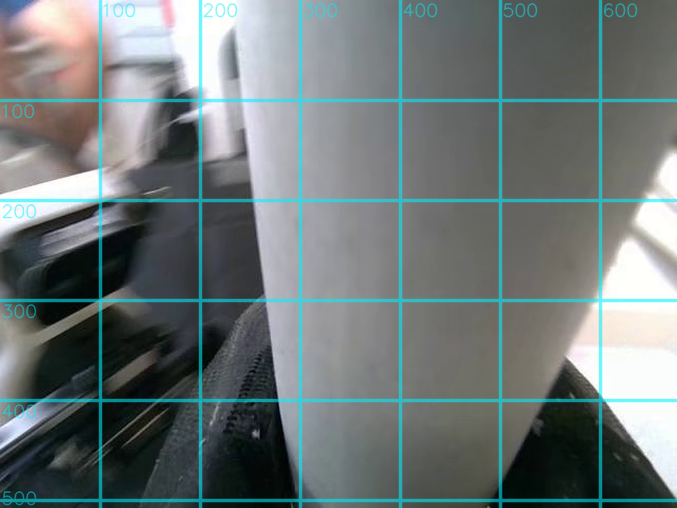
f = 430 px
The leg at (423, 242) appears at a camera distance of 0.05 meters.
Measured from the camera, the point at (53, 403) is 0.14 meters away.
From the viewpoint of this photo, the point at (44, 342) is 0.14 meters away.
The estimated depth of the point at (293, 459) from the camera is 0.06 meters.
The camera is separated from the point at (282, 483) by 0.06 meters.
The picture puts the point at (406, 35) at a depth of 0.04 meters.
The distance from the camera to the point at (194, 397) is 0.06 meters.
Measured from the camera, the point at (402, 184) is 0.05 meters away.
